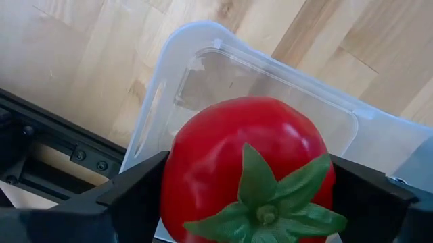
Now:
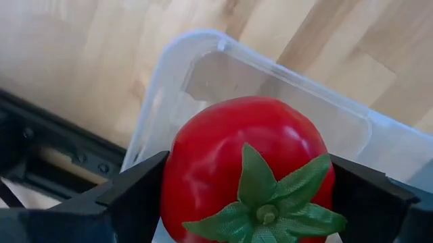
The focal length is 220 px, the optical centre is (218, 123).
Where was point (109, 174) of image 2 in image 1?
[108, 172]
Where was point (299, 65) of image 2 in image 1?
[289, 63]
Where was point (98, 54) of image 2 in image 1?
[99, 54]
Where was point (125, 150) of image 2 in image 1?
[124, 148]
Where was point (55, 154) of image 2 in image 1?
[54, 153]
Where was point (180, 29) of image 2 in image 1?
[179, 30]
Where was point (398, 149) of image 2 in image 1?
[383, 142]
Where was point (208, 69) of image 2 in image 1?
[204, 67]
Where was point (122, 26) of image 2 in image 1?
[123, 28]
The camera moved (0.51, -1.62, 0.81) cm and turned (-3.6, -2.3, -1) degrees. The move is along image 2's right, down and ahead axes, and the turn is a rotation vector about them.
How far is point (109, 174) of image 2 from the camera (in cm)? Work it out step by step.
Same point in image 1: (108, 172)
Lens distortion: small
With the camera's turn undone = (108, 172) rotated by (3.6, 2.3, 1) degrees = (119, 155)
Shift in y = 155 − 174 = -19 px
Pixels from centre = 155 − 123 = 32 px
Depth = (focal length × move down − pixels from centre × move ahead) ÷ shift = (220 × (-1.62) − 32 × 0.81) ÷ (-19) = (-356.4 − 25.92) ÷ (-19) = -382.32 ÷ (-19) = 20.1 cm
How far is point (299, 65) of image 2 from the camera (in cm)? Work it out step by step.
Same point in image 1: (289, 63)
Lens distortion: small
With the camera's turn undone = (289, 63) rotated by (3.6, 2.3, 1) degrees = (302, 48)
Shift in y = 48 − 65 = -17 px
Pixels from centre = 48 − 123 = -75 px
Depth = (focal length × move down − pixels from centre × move ahead) ÷ shift = (220 × (-1.62) − (-75) × 0.81) ÷ (-17) = (-356.4 − (-60.75)) ÷ (-17) = -295.65 ÷ (-17) = 17.4 cm
